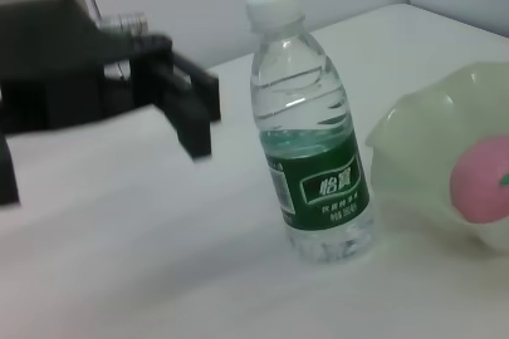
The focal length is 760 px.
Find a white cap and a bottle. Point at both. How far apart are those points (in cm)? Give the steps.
White cap: at (273, 9), depth ≈ 43.5 cm
Bottle: at (301, 107), depth ≈ 45.4 cm
Gap across the image ≈ 5.8 cm
Depth gap = 45.4 - 43.5 = 1.9 cm
Straight-line distance = √(gap across the image² + depth gap²) = √(5.8² + 1.9²) = 6.1 cm
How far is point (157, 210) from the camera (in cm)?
61.4
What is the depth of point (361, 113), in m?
0.703
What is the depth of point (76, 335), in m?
0.485
